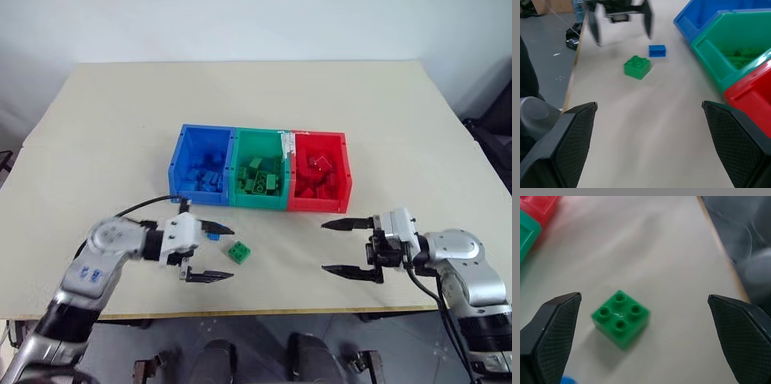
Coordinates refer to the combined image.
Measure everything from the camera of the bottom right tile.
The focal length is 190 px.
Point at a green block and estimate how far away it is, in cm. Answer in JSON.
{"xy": [620, 318], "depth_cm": 13.9}
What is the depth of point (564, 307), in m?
0.08
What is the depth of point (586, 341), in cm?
14.4
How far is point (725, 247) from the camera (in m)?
0.20
